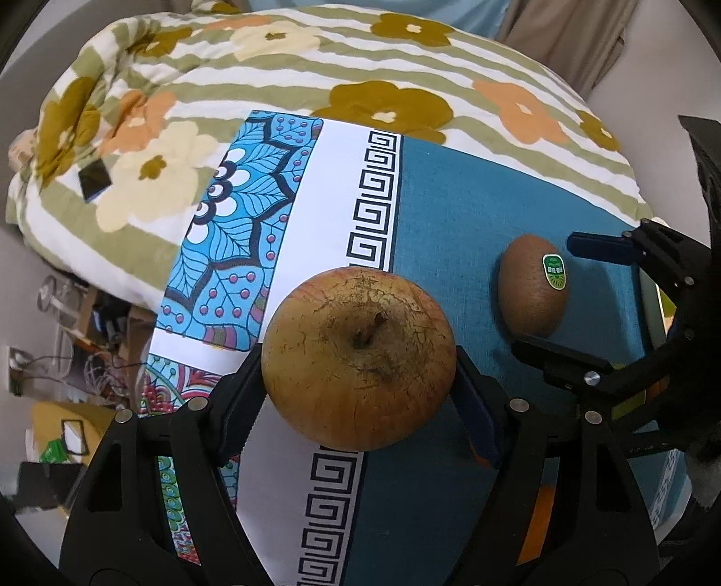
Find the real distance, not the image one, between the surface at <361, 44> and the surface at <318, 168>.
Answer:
Best guess: 713 millimetres.
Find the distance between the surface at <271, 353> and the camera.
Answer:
Around 87 millimetres.
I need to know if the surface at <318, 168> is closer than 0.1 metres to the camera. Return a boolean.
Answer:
false
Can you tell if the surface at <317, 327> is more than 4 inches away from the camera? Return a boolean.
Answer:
false
